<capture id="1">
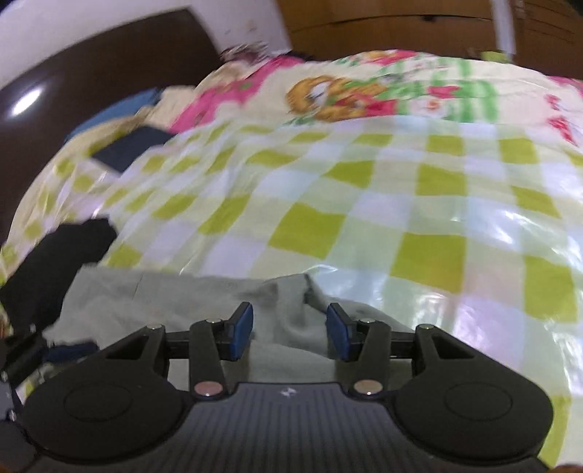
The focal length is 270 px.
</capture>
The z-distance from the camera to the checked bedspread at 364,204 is 25.3 centimetres.
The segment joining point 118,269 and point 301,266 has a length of 21.1 centimetres.
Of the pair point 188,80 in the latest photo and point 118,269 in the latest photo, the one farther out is point 188,80 in the latest photo.
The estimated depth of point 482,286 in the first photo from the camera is 15.3 centimetres.
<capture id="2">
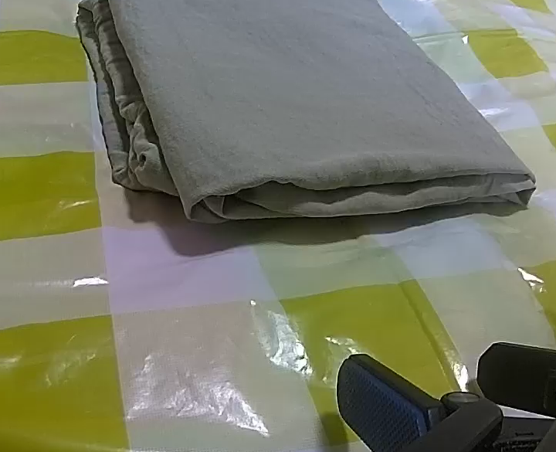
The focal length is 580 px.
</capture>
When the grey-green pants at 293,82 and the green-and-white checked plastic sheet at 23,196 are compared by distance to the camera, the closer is the green-and-white checked plastic sheet.
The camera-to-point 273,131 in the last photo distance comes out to 24.1 centimetres.
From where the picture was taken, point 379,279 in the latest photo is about 21.2 centimetres away.
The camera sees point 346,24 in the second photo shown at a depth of 34.5 centimetres.
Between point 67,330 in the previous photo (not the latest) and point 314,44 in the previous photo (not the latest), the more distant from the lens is point 314,44 in the previous photo (not the latest).
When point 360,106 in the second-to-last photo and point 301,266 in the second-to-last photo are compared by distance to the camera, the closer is point 301,266 in the second-to-last photo.
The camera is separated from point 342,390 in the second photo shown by 14.2 centimetres.
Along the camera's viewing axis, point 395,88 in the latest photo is 31.2 centimetres out.
